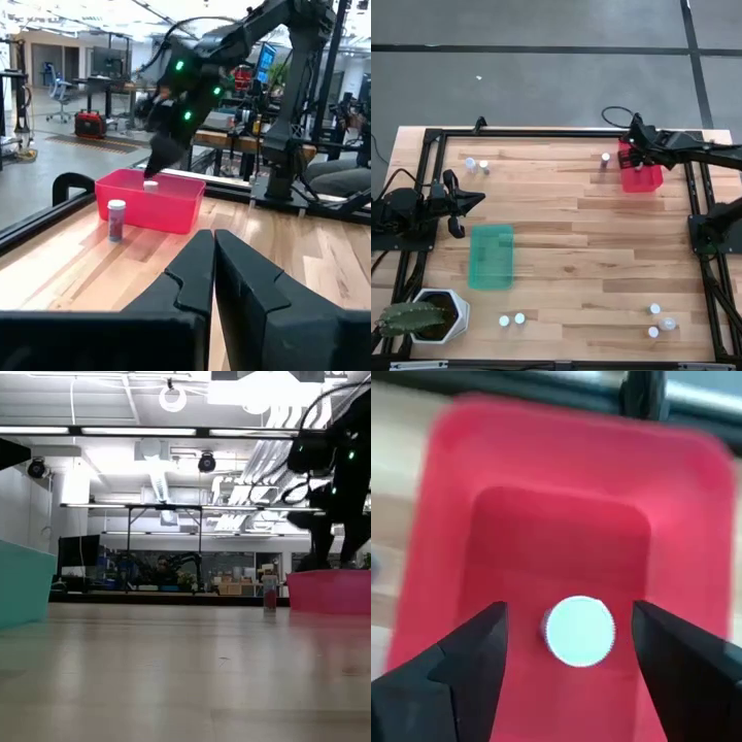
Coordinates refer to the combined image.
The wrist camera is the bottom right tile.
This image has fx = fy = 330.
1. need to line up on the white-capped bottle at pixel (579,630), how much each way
right 0.4 cm, then down 1.6 cm
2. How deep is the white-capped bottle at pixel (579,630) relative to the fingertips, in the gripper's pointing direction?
1.3 cm
